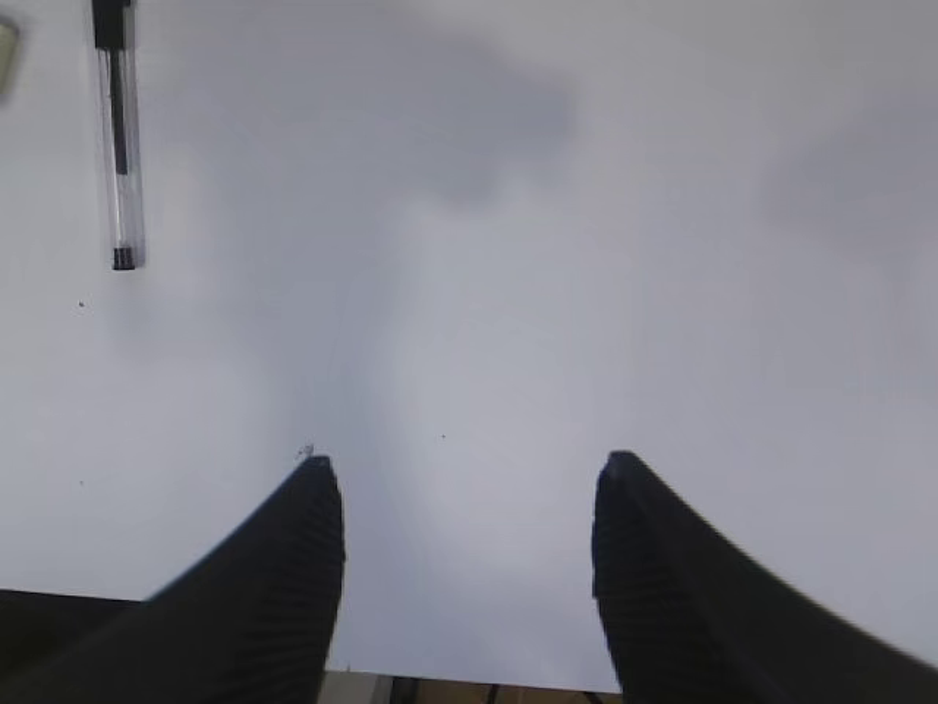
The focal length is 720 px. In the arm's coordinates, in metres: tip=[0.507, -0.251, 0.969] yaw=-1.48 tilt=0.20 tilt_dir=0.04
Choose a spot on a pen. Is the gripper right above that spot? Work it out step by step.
Pen: at (112, 30)
Where the gripper would land: (452, 287)
Error right in the picture ≈ -0.126 m
Error up in the picture ≈ 0.098 m
Picture right, in the arm's axes = (cos(yaw), sin(yaw)) = (cos(-1.48), sin(-1.48)) = (0.091, -0.996)
Picture up, in the arm's axes = (-sin(yaw), cos(yaw)) = (0.996, 0.091)
Move = error right × picture right + error up × picture up = -0.126 × (0.091, -0.996) + 0.098 × (0.996, 0.091) = (0.086, 0.134) m
Goal = tip + move = (0.507, -0.251) + (0.086, 0.134) = (0.593, -0.117) m
Length of the move = √(0.086² + 0.134²) = 0.159 m
Lined up (within 0.02 m)? 0.159 ≥ 0.02, so no
